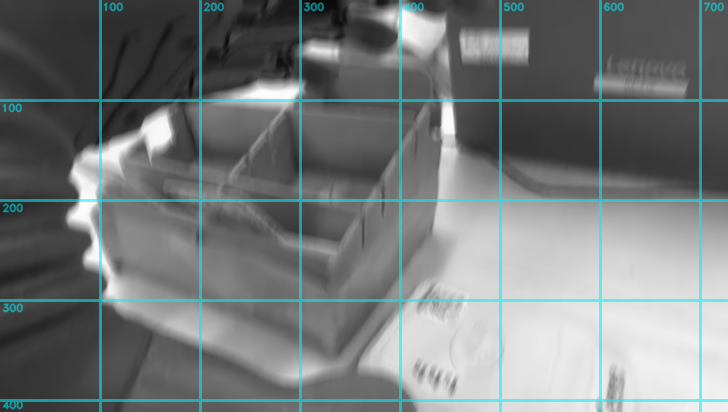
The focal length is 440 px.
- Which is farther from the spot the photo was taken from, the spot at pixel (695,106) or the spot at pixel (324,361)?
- The spot at pixel (695,106).
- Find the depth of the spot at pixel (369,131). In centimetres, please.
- ~30.1 centimetres.
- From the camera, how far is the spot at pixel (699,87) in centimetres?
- ~34.2 centimetres.
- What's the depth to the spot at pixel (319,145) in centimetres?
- ~32.3 centimetres.
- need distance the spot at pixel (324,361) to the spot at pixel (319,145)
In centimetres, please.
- ~15.1 centimetres.
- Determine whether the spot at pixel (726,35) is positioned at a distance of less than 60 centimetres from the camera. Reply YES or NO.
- YES.
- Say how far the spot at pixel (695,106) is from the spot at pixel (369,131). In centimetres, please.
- ~28.9 centimetres.
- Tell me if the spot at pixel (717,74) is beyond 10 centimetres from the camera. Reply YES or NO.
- YES.
